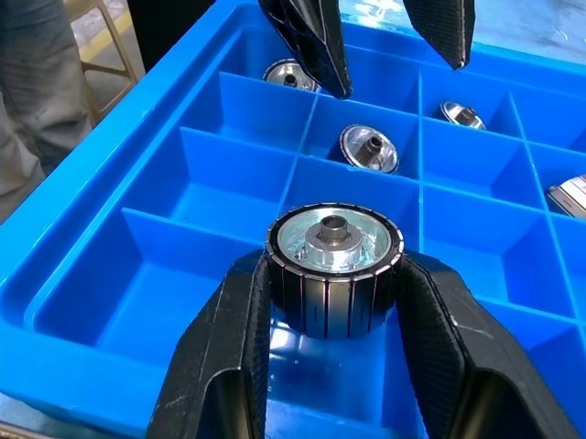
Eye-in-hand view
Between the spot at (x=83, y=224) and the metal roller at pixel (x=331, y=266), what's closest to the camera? The metal roller at pixel (x=331, y=266).
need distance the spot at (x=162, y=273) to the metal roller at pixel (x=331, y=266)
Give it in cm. About 8.1 cm.
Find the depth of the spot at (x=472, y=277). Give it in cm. About 15.7 cm.
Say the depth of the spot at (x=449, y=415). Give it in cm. About 6.3 cm.
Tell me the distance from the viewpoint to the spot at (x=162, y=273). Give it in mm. About 140 mm.
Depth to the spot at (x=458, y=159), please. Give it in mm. About 185 mm.
